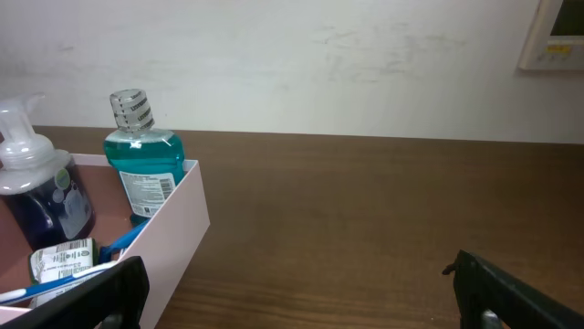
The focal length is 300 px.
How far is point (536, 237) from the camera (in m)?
0.347
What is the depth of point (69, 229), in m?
0.324
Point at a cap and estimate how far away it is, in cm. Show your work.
Pixel: (130, 106)
Endpoints: (126, 90), (137, 130)
Apparent size = √((137 − 126)² + (130 − 90)²) = 41 px
True size ≈ 3.8 cm
Distance = focal length × true size / apparent size = 300 × 3.8 / 41 = 27.8 cm
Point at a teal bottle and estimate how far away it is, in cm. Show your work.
Pixel: (142, 147)
Endpoints: (111, 164), (179, 138)
Apparent size = √((179 − 111)² + (164 − 138)²) = 73 px
True size ≈ 7.3 cm
Distance = focal length × true size / apparent size = 300 × 7.3 / 73 = 30.0 cm
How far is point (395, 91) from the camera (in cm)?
56.4
